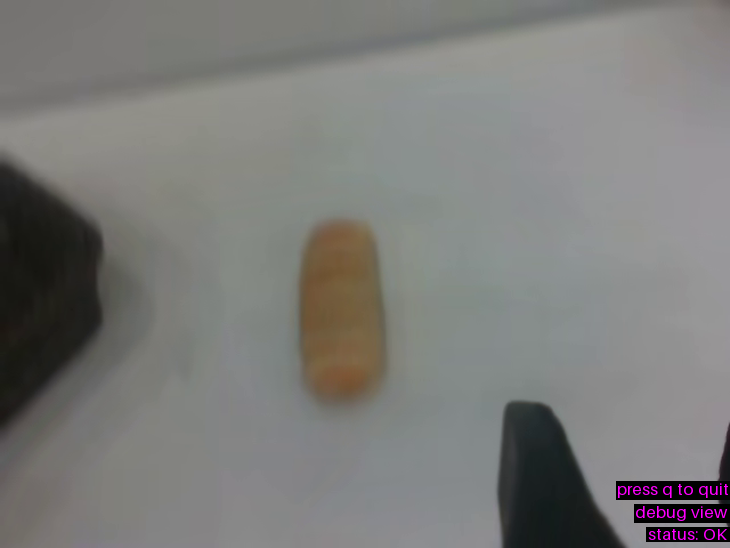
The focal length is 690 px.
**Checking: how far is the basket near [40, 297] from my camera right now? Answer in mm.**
512 mm.

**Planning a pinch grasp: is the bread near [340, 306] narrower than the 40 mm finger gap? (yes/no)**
No.

